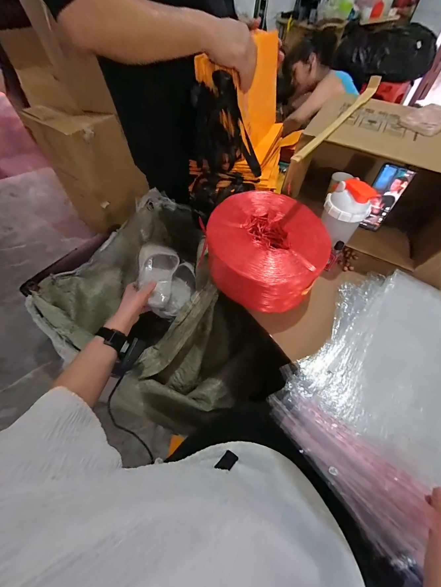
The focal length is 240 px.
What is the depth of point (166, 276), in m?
0.621
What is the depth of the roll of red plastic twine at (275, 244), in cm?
58.6
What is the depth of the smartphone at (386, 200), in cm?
62.3
